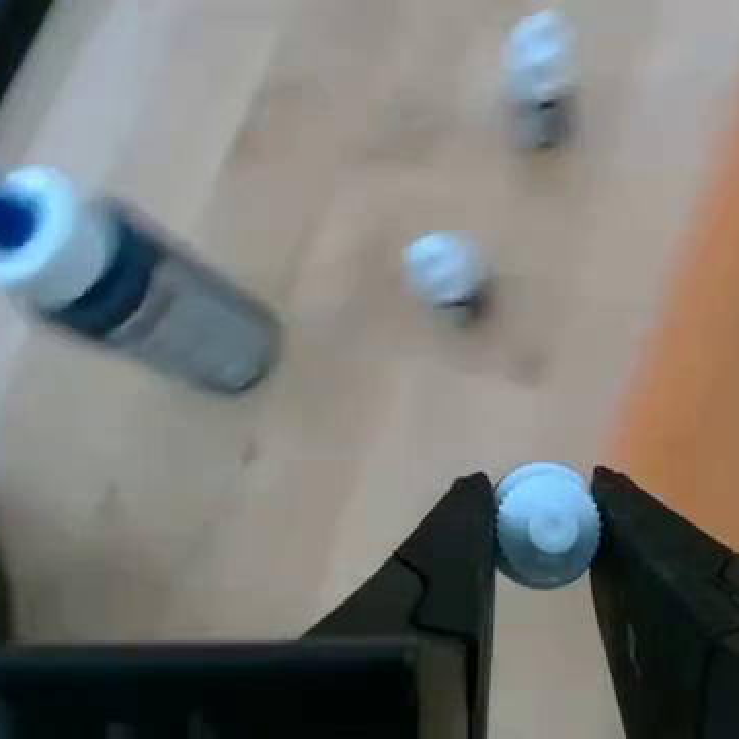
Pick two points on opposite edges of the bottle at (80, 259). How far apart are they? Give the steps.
Real span ≈ 3.1 cm
Endpoints: (49, 320), (109, 203)
Apparent span = √((109 − 49)² + (320 − 203)²) = 131 px
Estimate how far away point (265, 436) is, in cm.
22.2
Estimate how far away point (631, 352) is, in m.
0.210
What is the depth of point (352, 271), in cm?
23.2
